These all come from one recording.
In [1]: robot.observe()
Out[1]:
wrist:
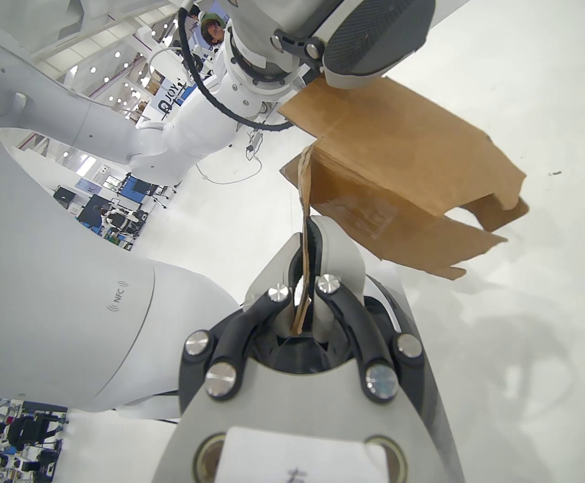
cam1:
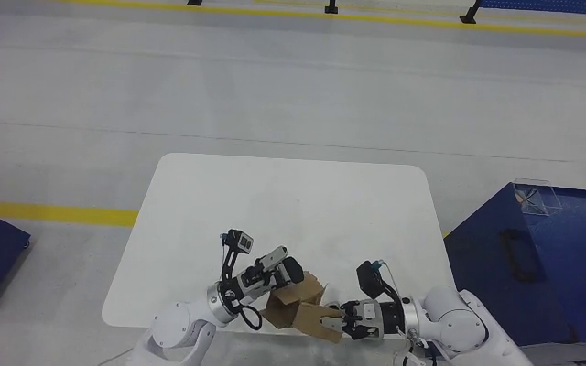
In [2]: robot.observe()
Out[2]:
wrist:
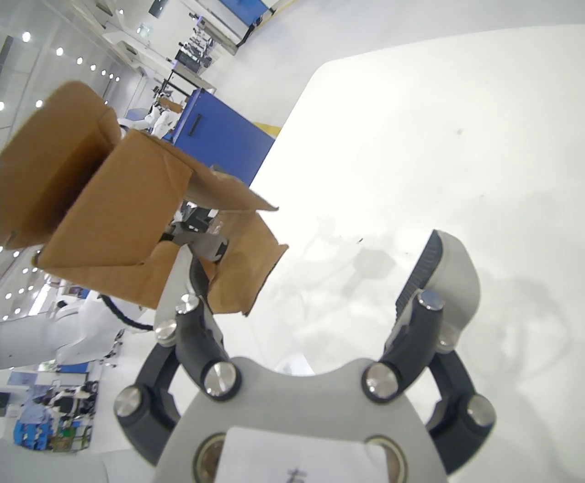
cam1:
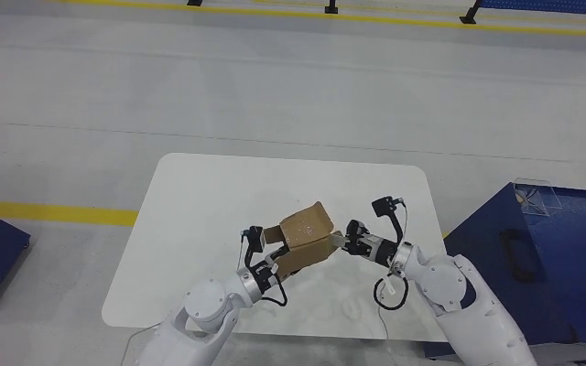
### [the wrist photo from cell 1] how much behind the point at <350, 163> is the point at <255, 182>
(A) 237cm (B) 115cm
(A)

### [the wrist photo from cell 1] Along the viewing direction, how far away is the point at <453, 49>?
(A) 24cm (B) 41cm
(B)

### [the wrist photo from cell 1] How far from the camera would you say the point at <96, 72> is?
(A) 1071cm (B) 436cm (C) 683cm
(B)

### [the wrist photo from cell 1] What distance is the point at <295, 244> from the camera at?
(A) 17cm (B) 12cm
(B)

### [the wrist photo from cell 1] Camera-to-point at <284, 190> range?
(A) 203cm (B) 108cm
(A)

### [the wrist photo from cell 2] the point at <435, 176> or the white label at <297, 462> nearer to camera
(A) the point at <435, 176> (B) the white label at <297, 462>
(B)

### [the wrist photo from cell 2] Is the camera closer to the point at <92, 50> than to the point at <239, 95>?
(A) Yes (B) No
(B)

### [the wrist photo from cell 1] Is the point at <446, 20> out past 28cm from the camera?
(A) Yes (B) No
(A)

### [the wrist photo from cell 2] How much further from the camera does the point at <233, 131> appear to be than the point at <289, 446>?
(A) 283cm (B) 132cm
(B)

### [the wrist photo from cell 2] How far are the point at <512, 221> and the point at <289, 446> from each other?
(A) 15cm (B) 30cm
(B)

